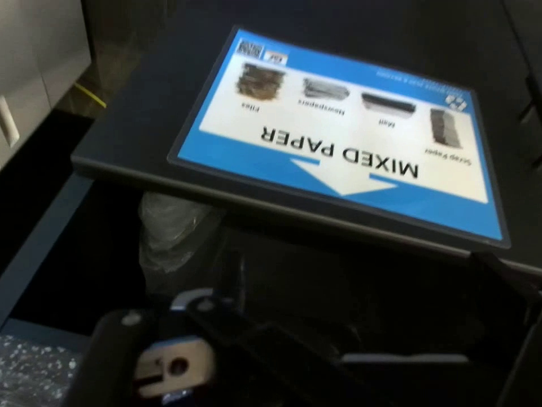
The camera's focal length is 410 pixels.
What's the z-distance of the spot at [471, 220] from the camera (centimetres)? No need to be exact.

35cm

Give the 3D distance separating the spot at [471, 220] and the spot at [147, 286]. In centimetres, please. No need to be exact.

35cm

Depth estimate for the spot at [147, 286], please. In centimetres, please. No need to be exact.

48cm

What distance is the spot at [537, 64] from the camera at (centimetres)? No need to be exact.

57cm

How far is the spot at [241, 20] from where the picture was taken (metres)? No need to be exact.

0.50m

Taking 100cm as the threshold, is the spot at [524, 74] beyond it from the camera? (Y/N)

N

